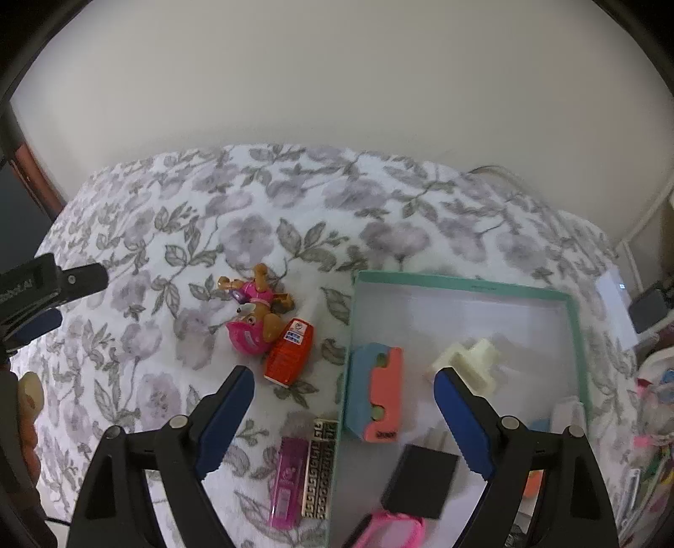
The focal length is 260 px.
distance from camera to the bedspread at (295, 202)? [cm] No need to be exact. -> 28
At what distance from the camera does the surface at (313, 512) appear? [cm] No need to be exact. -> 14
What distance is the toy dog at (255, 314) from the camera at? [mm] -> 189
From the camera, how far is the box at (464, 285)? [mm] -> 205
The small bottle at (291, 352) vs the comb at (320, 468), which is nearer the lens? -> comb
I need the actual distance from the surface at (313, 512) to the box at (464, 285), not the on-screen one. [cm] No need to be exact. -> 22
